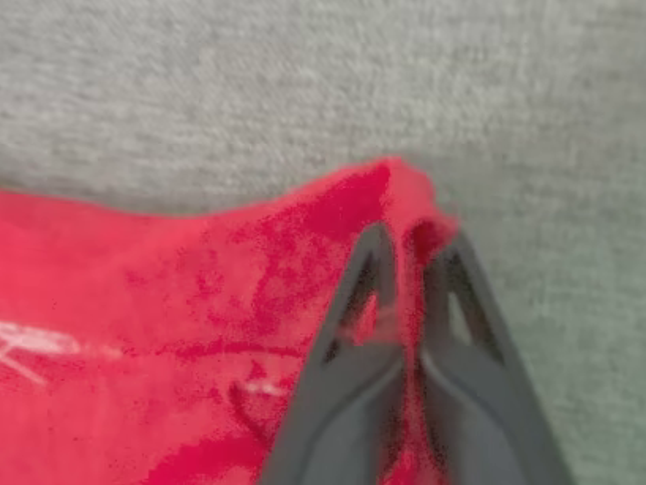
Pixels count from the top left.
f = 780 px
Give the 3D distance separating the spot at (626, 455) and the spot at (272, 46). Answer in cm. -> 7.6
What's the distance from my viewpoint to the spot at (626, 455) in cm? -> 10.3
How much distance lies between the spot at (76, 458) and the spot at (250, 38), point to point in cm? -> 6.7
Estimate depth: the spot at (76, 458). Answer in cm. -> 12.0
